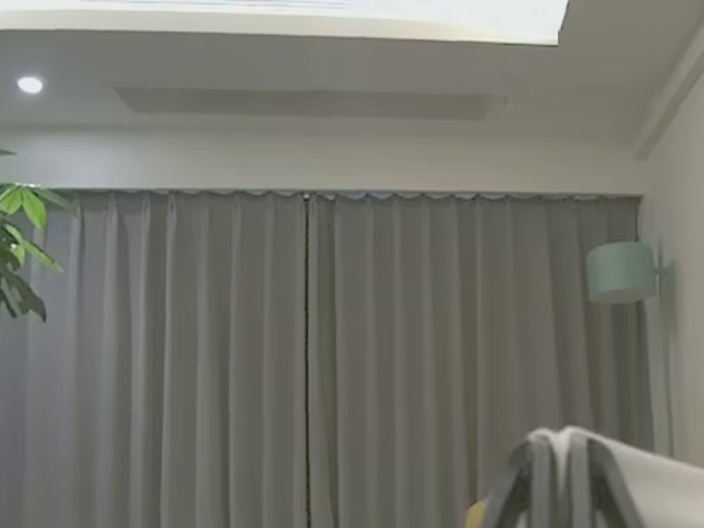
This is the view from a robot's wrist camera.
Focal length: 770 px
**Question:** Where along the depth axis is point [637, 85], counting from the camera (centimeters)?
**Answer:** 317.9 cm.

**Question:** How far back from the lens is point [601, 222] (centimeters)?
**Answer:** It's roughly 361.8 cm from the lens.

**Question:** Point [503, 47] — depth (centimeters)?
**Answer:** Its depth is about 304.0 cm.

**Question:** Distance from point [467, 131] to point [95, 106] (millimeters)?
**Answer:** About 1560 mm.

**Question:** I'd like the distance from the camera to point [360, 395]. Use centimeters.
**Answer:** About 347.8 cm from the camera.

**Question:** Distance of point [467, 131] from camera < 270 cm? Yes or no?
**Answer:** No.

